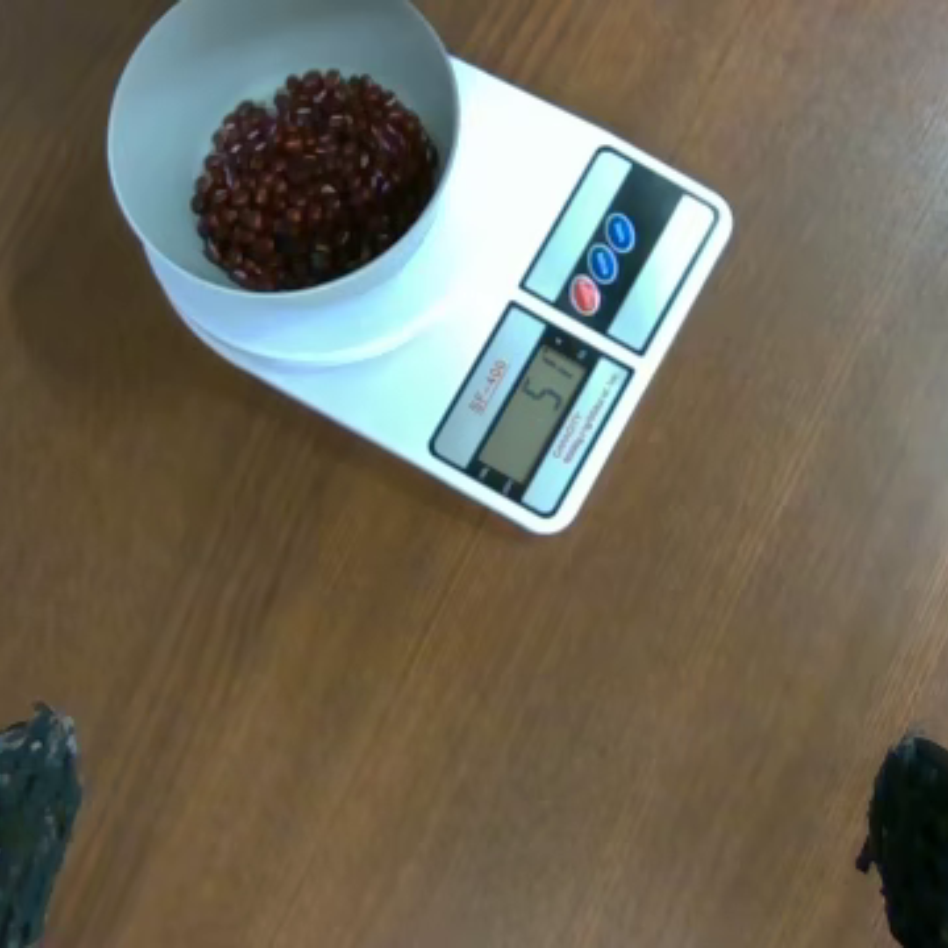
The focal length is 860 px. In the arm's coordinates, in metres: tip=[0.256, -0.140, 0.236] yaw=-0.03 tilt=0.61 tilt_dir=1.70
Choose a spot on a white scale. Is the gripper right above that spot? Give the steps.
White scale: at (549, 285)
Going straight down, the gripper lands at: (552, 653)
Gap right in the picture ≈ 0.000 m
Gap up in the picture ≈ 0.143 m
Picture right, in the arm's axes = (cos(yaw), sin(yaw)) = (cos(-0.03), sin(-0.03)) = (1.000, -0.030)
Picture up, in the arm's axes = (-sin(yaw), cos(yaw)) = (0.030, 1.000)
Move = gap right * picture right + gap up * picture up = 0.000 * (1.000, -0.030) + 0.143 * (0.030, 1.000) = (0.004, 0.143) m
Target = tip + move = (0.256, -0.140) + (0.004, 0.143) = (0.260, 0.003) m
Distance to move = sqrt(0.004^2 + 0.143^2) = 0.143 m
Lined up (within 0.02 m)? 0.143 >= 0.02, so no
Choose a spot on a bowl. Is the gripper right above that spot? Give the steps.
Bowl: at (219, 51)
Going straight down, the gripper lands at: (552, 653)
Gap right in the picture ≈ -0.120 m
Gap up in the picture ≈ 0.219 m
Picture right, in the arm's axes = (cos(yaw), sin(yaw)) = (cos(-0.03), sin(-0.03)) = (1.000, -0.030)
Picture up, in the arm's axes = (-sin(yaw), cos(yaw)) = (0.030, 1.000)
Move = gap right * picture right + gap up * picture up = -0.120 * (1.000, -0.030) + 0.219 * (0.030, 1.000) = (-0.113, 0.223) m
Target = tip + move = (0.256, -0.140) + (-0.113, 0.223) = (0.143, 0.083) m
Distance to move = sqrt((-0.113)^2 + 0.223^2) = 0.250 m
Lined up (within 0.02 m)? 0.250 >= 0.02, so no
